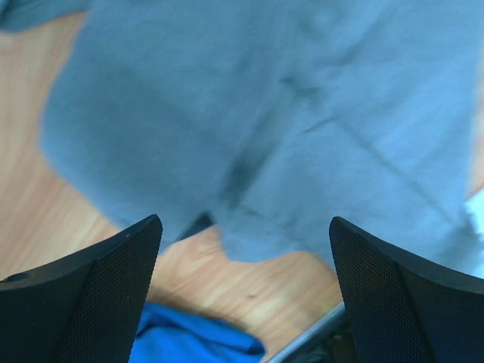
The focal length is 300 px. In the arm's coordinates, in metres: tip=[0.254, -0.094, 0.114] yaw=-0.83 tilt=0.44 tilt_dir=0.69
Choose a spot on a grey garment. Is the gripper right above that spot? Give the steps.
Grey garment: at (271, 117)
Where the gripper would land: (242, 155)
Error right in the picture ≈ 0.022 m
Error up in the picture ≈ 0.031 m
Picture right, in the arm's axes = (cos(yaw), sin(yaw)) = (cos(-0.83), sin(-0.83)) = (0.675, -0.738)
Picture up, in the arm's axes = (-sin(yaw), cos(yaw)) = (0.738, 0.675)
Move = error right * picture right + error up * picture up = 0.022 * (0.675, -0.738) + 0.031 * (0.738, 0.675) = (0.038, 0.005) m
New position = tip + move = (0.254, -0.094) + (0.038, 0.005) = (0.292, -0.089) m
Length of the move = sqrt(0.038^2 + 0.005^2) = 0.038 m
Lined up (within 0.02 m)? 0.038 >= 0.02, so no
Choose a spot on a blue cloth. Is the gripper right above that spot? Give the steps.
Blue cloth: at (170, 336)
Where the gripper would land: (242, 155)
Error right in the picture ≈ -0.070 m
Error up in the picture ≈ -0.168 m
Picture right, in the arm's axes = (cos(yaw), sin(yaw)) = (cos(-0.83), sin(-0.83)) = (0.675, -0.738)
Picture up, in the arm's axes = (-sin(yaw), cos(yaw)) = (0.738, 0.675)
Move = error right * picture right + error up * picture up = -0.070 * (0.675, -0.738) + (-0.168) * (0.738, 0.675) = (-0.171, -0.062) m
New position = tip + move = (0.254, -0.094) + (-0.171, -0.062) = (0.083, -0.156) m
Length of the move = sqrt((-0.171)^2 + (-0.062)^2) = 0.182 m
Lined up (within 0.02 m)? 0.182 >= 0.02, so no
